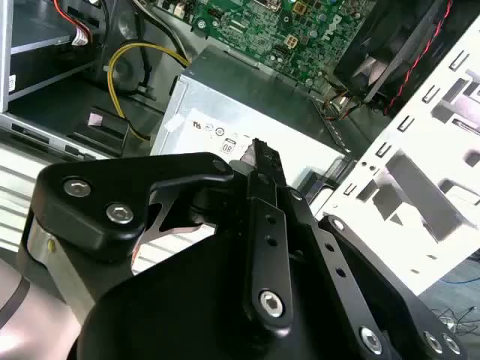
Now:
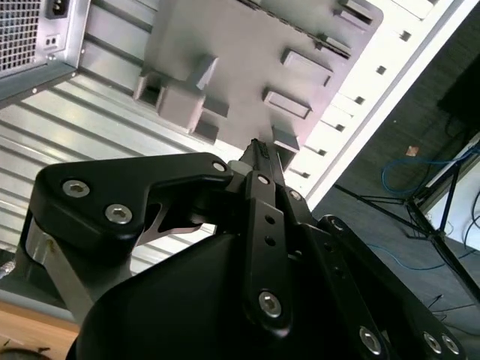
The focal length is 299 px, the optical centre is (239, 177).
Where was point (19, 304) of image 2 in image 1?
hidden
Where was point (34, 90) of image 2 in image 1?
hidden
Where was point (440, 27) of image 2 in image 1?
out of view
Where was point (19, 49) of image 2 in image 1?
hidden
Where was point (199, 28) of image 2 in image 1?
hidden
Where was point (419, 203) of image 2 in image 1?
hidden
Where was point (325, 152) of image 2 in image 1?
[477, 226]
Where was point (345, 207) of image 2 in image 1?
hidden
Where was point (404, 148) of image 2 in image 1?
hidden
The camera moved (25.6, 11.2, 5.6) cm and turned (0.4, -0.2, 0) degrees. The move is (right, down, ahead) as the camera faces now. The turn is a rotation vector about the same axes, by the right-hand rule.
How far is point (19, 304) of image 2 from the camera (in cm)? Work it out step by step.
Match in image 1: hidden, so can't triangulate
Depth ≈ 84.1 cm
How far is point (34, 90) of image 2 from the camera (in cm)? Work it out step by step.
Match in image 1: hidden, so can't triangulate
Depth ≈ 27.7 cm
